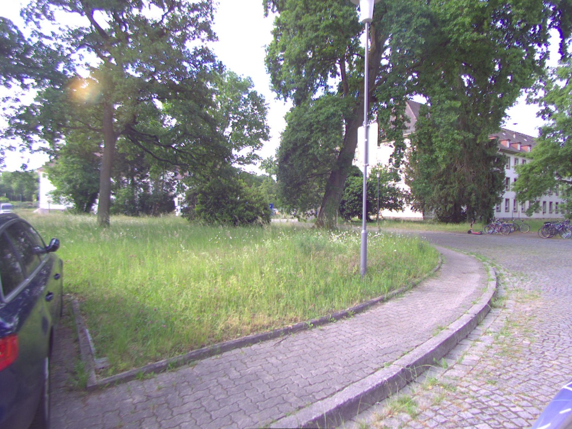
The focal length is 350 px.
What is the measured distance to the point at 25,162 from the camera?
15.6 metres

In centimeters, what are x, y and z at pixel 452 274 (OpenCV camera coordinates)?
(394, 137, 841)

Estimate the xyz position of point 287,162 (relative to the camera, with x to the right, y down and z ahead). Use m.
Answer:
(0.10, -2.56, 18.21)

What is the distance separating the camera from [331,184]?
20.2m

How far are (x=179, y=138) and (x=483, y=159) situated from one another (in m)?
26.6

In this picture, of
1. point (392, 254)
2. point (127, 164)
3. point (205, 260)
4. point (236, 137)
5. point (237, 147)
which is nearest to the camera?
point (205, 260)

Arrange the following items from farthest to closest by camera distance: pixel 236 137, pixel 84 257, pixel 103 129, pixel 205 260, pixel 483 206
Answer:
pixel 236 137 > pixel 483 206 > pixel 103 129 > pixel 84 257 > pixel 205 260

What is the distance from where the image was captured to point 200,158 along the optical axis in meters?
24.9

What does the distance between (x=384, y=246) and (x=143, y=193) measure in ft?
123

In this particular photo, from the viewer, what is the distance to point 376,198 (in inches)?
1666

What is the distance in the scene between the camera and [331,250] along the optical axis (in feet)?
24.1

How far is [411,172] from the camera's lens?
3584 cm

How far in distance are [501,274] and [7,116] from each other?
21984mm

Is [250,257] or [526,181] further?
[526,181]

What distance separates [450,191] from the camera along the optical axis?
108 feet

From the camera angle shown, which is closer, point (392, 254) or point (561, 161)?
point (392, 254)

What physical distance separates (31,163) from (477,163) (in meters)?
32.5

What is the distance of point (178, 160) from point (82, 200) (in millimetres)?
22205

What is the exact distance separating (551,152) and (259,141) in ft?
108

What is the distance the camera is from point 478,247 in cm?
1577

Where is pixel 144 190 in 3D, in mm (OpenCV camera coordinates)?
(-17661, -2924, 44579)

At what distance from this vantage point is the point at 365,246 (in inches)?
315

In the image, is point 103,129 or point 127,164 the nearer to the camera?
point 103,129
